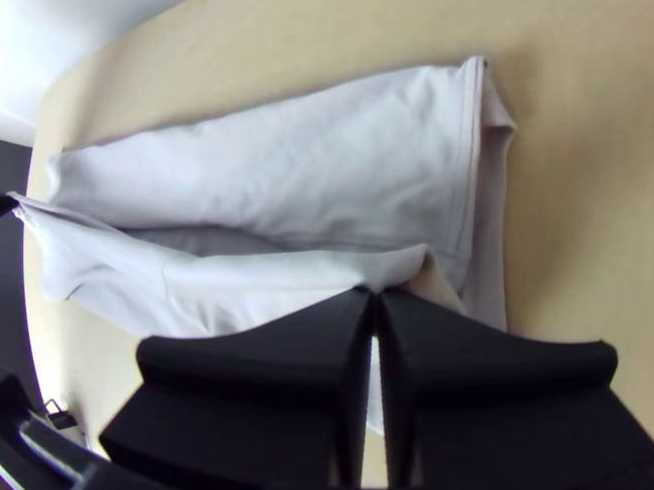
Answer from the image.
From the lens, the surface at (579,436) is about 2.9 centimeters away.
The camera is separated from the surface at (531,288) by 16.6 centimeters.
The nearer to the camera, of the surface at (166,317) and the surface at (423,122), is the surface at (423,122).
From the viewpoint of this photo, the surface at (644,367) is 13.1 centimeters away.
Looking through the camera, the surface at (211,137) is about 22.9 centimeters away.
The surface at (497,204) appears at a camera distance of 17.0 centimeters.
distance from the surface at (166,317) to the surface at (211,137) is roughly 15.1 centimeters
